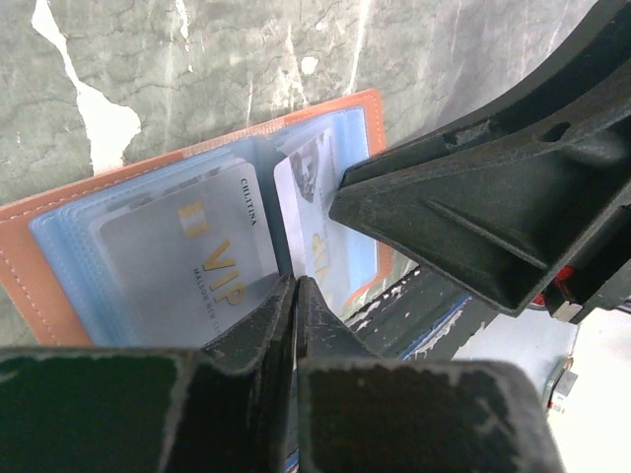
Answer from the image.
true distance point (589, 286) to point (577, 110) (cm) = 6.2
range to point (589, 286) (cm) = 13.5
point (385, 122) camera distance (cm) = 19.3
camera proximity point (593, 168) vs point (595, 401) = point (593, 168)
